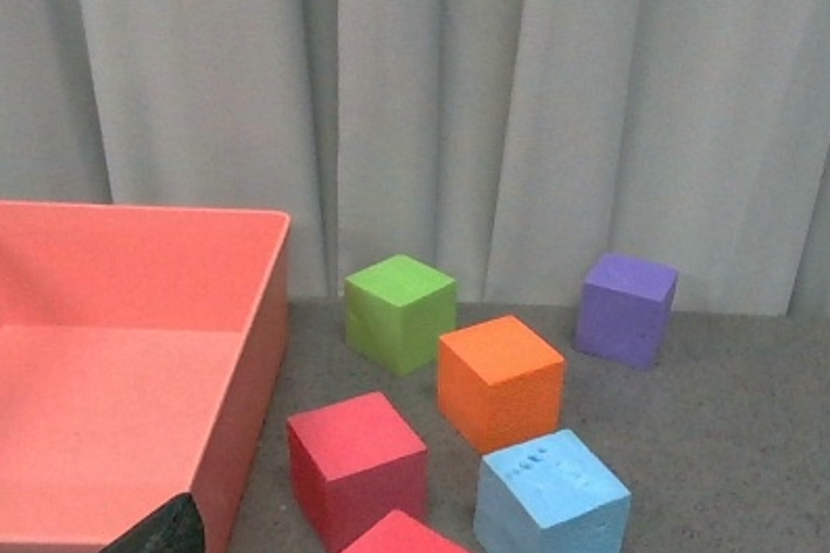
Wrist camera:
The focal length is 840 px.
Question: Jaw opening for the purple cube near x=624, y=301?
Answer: 6.8cm

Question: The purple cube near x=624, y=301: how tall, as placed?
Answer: 6.8cm

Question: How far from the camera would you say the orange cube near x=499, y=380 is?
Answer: 51.6cm

